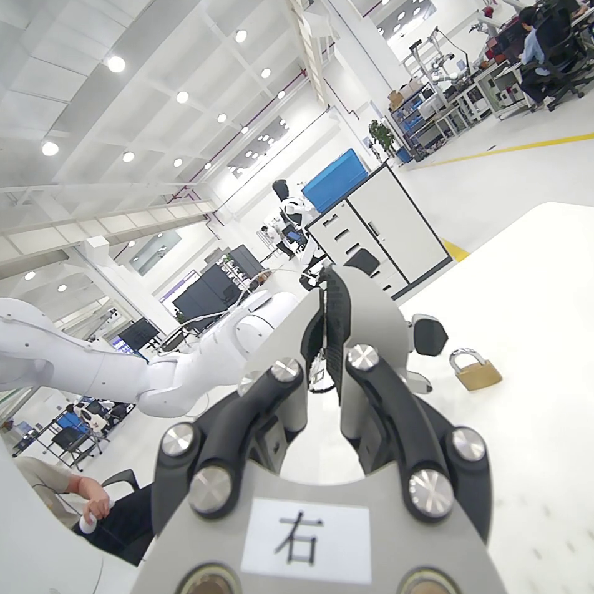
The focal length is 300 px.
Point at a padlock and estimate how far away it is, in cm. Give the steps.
Position in the image: (480, 374)
Endpoints: (459, 380), (485, 359)
Apparent size = √((485 − 459)² + (380 − 359)²) = 33 px
True size ≈ 4.0 cm
Distance = focal length × true size ÷ apparent size = 300 × 4.0 ÷ 33 = 36.4 cm
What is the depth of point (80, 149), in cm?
377.1
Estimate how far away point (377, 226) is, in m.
2.185
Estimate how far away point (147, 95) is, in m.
3.884
